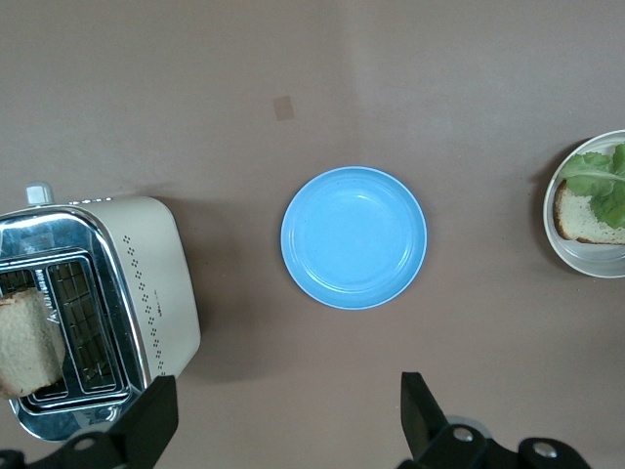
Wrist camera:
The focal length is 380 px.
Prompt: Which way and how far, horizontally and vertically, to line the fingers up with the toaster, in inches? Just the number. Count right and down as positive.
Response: [-7.7, -1.0]

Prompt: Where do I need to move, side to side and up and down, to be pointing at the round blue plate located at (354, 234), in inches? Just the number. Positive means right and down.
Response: [2.5, -1.4]

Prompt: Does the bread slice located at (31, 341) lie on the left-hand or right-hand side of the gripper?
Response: left

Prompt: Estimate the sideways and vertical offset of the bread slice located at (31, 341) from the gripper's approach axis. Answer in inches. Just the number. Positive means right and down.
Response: [-10.8, 2.3]

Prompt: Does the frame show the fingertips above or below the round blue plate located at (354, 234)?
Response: below

